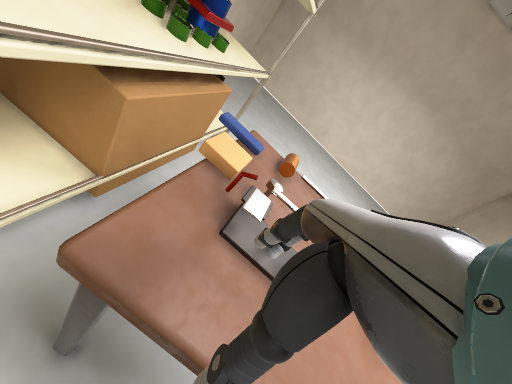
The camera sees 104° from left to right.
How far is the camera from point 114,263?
23.1cm

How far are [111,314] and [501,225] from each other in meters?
6.09

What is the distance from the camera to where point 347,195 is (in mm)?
3721

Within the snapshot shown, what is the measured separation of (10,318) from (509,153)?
6598 millimetres

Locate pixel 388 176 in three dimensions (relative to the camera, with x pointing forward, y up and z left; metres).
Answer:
(4.739, 0.365, -3.118)

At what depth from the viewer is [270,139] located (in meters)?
2.92

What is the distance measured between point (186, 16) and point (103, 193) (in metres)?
0.91

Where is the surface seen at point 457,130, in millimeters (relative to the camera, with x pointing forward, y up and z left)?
(3964, 1211, -3967)

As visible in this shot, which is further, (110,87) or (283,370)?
(110,87)

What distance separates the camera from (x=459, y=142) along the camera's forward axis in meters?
4.04

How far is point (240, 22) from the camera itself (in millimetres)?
3347

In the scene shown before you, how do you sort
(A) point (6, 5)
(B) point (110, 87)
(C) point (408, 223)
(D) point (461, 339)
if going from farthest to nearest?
(B) point (110, 87), (A) point (6, 5), (C) point (408, 223), (D) point (461, 339)

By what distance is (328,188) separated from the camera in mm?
3266

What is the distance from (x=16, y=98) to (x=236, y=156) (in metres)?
0.96

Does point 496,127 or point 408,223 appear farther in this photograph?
point 496,127

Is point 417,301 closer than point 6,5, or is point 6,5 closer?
point 417,301

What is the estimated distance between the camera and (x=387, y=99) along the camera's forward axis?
409.3 centimetres

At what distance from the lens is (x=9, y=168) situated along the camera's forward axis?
2.190 ft

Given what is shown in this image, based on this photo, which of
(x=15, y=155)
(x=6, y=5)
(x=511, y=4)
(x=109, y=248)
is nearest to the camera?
(x=109, y=248)

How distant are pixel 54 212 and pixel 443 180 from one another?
20.097 ft

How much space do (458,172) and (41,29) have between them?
20.000 feet

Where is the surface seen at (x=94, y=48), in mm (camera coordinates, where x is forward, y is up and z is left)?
(445, 317, 357)

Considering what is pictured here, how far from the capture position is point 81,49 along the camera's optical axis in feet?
1.37
